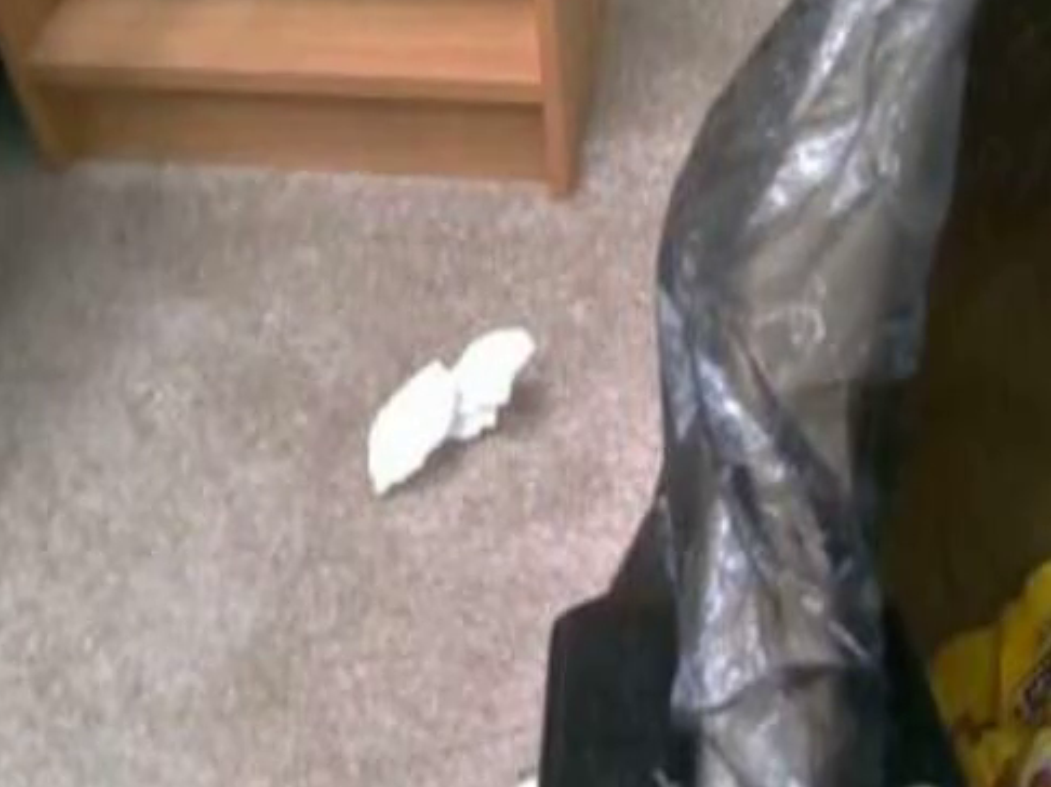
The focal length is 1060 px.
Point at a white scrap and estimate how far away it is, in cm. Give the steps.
Location: (457, 401)
Edge pixels: (368, 451), (533, 352)
Size in pixels = √((533 - 368)² + (451 - 352)²) = 192 px
Physical size ≈ 11.1 cm
Distance from the camera = focal length · physical size / size in pixels = 1060 · 11.1 / 192 = 61.3 cm
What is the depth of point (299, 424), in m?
0.682
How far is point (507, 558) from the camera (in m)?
0.621
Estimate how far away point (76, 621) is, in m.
0.612
